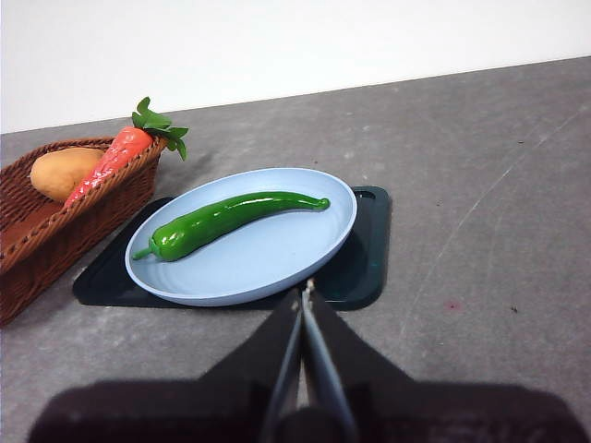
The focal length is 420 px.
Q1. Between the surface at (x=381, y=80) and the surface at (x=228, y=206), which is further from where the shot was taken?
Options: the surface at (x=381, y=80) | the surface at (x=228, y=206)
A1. the surface at (x=381, y=80)

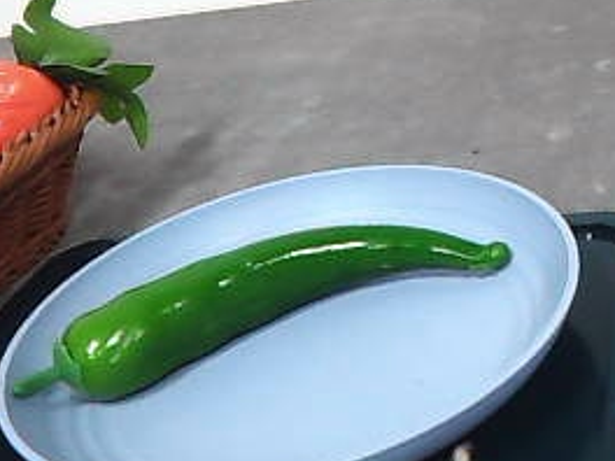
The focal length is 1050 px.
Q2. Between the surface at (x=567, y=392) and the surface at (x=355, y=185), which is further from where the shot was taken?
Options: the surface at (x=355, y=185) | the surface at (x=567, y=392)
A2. the surface at (x=355, y=185)

